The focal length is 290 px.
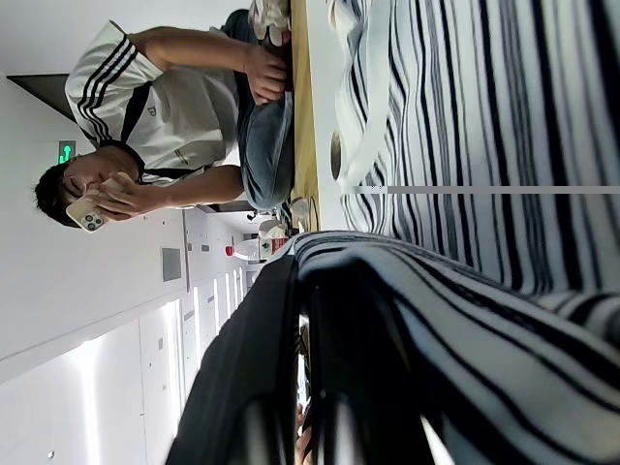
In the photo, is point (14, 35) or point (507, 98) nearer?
point (507, 98)

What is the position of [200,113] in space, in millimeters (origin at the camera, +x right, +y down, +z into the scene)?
(-344, -419, 916)

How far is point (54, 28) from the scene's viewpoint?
157.8 cm

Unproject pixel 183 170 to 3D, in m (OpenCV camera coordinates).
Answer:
(-0.420, -0.256, 0.972)

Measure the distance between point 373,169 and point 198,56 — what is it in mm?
846

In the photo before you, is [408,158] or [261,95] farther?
[261,95]

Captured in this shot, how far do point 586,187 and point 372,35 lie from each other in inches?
5.13

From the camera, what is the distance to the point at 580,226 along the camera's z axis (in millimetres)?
71

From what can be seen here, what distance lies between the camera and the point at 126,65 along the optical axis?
0.79 m

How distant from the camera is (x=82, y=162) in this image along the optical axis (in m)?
0.86

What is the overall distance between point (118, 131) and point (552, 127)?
107.8cm

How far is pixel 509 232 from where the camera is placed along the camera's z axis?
89 mm

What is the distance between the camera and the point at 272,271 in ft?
0.27

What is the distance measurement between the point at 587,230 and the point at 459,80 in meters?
0.07

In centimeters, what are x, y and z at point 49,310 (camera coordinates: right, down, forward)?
(-191.5, 45.7, 214.9)

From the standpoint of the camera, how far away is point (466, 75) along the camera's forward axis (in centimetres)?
10.0

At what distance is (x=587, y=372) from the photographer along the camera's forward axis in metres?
0.06

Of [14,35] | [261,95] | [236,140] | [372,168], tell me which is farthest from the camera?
[14,35]

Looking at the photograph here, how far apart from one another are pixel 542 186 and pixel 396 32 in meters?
0.10

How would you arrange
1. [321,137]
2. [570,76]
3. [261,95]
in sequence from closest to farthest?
[570,76], [321,137], [261,95]

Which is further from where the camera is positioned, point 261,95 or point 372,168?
point 261,95

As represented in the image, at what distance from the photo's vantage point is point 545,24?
7.4cm
